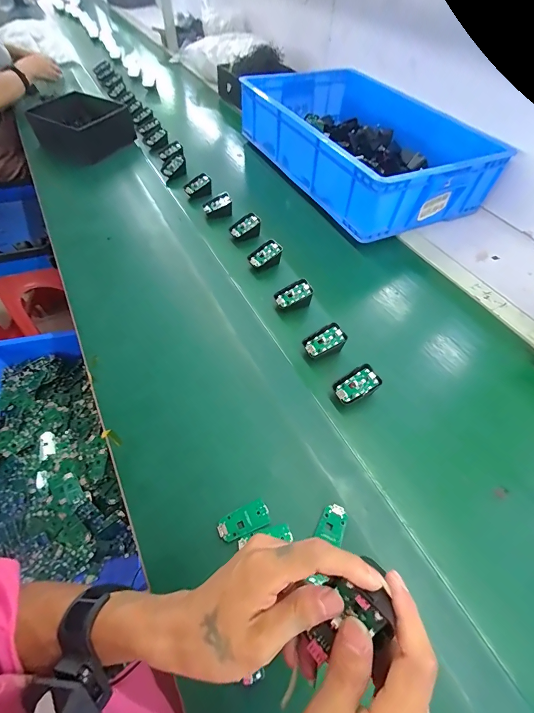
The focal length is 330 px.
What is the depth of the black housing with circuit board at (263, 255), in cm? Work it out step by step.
Endpoints: (250, 266), (282, 246)
Real size ≈ 7.7 cm
Apparent size = √((282 − 250)² + (266 − 246)²) = 38 px
Distance from the camera = focal length × real size / apparent size = 330 × 7.7 / 38 = 66.9 cm
